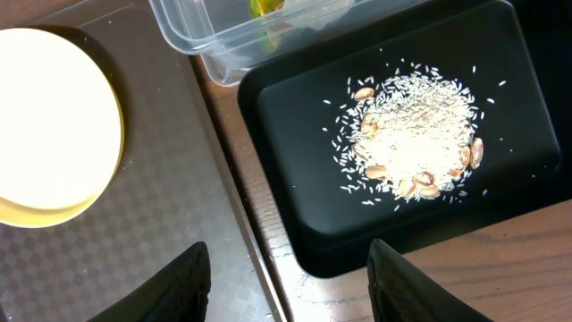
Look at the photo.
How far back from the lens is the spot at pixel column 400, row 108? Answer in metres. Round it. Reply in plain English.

The spot at pixel column 400, row 108 is at a depth of 0.27 metres.

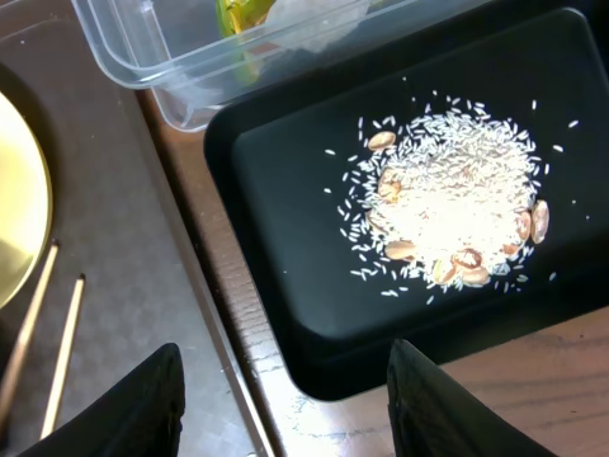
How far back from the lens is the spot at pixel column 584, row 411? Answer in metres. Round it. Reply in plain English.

The spot at pixel column 584, row 411 is at a depth of 0.30 metres.

